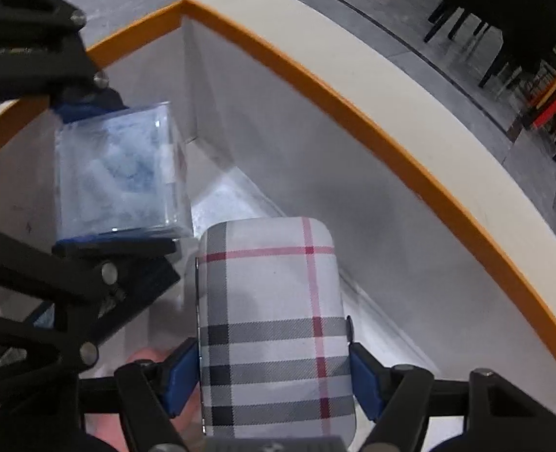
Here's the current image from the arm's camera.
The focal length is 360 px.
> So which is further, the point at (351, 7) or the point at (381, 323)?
the point at (351, 7)
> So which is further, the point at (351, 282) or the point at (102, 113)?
the point at (351, 282)
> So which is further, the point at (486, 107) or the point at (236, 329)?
the point at (486, 107)
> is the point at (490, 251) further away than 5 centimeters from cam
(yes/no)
yes
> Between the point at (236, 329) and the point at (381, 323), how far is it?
10.9 centimeters
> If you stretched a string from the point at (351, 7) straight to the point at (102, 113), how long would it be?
190.9 centimeters
